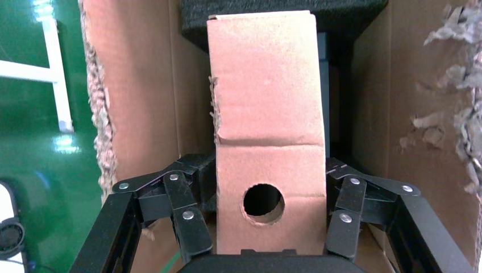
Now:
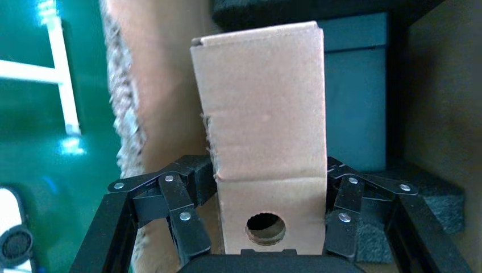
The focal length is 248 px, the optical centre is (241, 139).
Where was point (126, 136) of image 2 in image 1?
[100, 127]
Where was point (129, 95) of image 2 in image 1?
[103, 98]
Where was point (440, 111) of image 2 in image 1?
[370, 115]
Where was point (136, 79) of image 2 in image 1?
[108, 87]
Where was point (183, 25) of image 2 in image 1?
[152, 43]
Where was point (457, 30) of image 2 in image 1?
[377, 50]
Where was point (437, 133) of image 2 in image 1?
[369, 133]
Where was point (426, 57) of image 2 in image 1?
[363, 70]
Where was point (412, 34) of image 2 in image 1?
[355, 49]
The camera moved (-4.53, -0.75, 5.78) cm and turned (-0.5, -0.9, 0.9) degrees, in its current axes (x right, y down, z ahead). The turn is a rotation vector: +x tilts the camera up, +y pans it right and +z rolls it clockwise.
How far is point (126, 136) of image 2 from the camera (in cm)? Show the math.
Match in image 1: (100, 127)
Lens distortion: small
Corrected for the turn = (100, 127) rotated by (0.5, 0.9, -0.9) degrees = (105, 127)
Parallax in x = 105 - 126 = -21 px
Pixels from centre = 105 - 241 = -136 px
Depth = (focal length * move right - pixels from centre * move ahead) / parallax = (248 * (-4.53) - (-136) * 5.78) / (-21) = (-1123.44 - (-786.08)) / (-21) = -337.36 / (-21) = 16.1 cm
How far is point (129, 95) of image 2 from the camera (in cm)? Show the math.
Match in image 1: (103, 98)
Lens distortion: small
Corrected for the turn = (103, 98) rotated by (0.5, 0.9, -0.9) degrees = (107, 98)
Parallax in x = 107 - 129 = -22 px
Pixels from centre = 107 - 241 = -134 px
Depth = (focal length * move right - pixels from centre * move ahead) / parallax = (248 * (-4.53) - (-134) * 5.78) / (-22) = (-1123.44 - (-774.52)) / (-22) = -348.92 / (-22) = 15.9 cm
